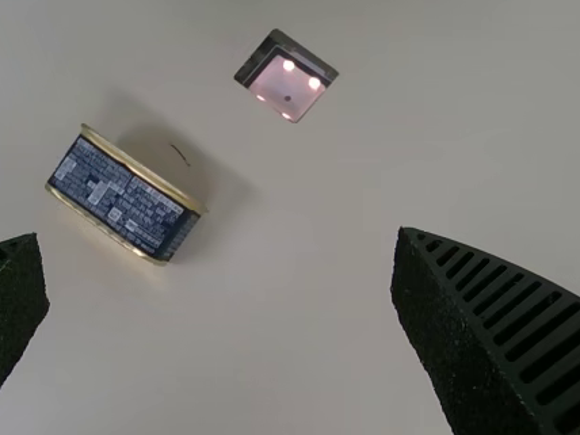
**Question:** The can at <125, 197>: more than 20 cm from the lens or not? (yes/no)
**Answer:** Yes.

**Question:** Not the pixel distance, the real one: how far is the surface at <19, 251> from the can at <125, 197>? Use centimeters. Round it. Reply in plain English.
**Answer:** The segment joining the surface at <19, 251> and the can at <125, 197> has a length of 24 cm.

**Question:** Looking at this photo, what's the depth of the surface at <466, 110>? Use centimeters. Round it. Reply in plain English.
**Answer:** Seen from the camera, the surface at <466, 110> lies at a depth of 39 cm.

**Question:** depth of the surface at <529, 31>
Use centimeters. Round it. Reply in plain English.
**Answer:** The distance from the camera to the surface at <529, 31> is 41 cm.

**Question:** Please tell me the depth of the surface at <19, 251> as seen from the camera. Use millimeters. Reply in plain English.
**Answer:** Seen from the camera, the surface at <19, 251> lies at a depth of 104 mm.

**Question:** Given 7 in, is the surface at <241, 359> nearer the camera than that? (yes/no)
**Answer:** No.

